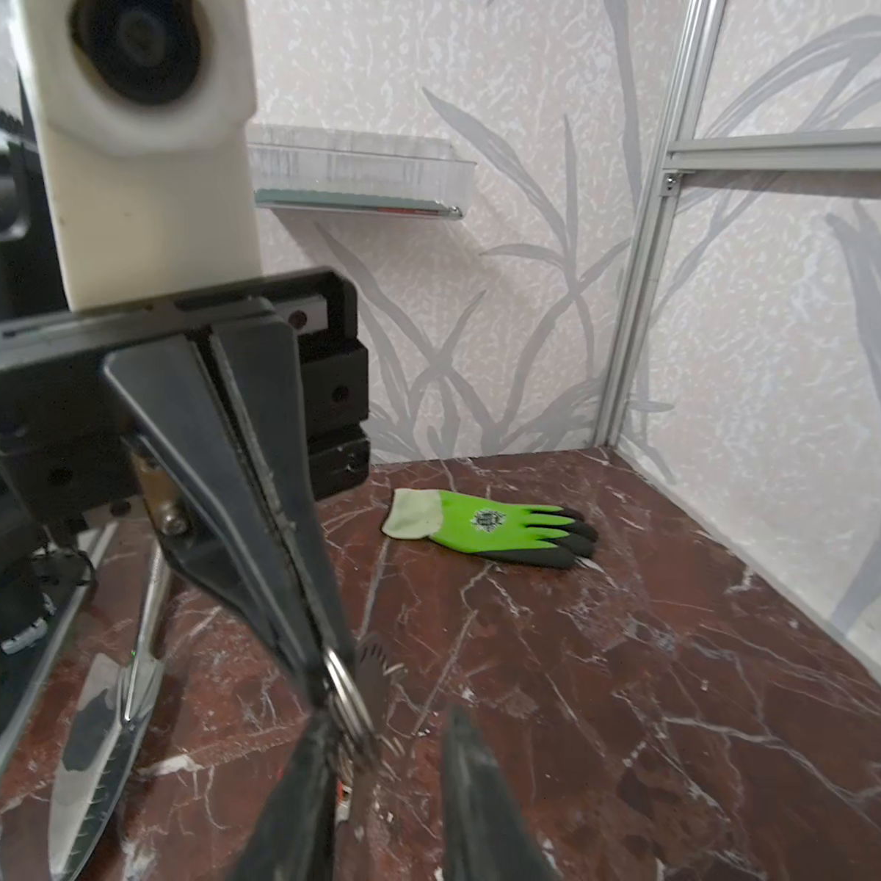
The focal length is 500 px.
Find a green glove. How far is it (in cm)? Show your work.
Position in the image: (515, 534)
Edges: (389, 514), (594, 542)
Apparent size = √((594 - 389)² + (542 - 514)²) = 207 px
Actual size ≈ 23.6 cm
Depth = focal length × actual size / apparent size = 500 × 23.6 / 207 = 57.0 cm
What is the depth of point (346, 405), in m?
0.167
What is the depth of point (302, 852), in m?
0.061
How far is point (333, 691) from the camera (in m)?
0.088
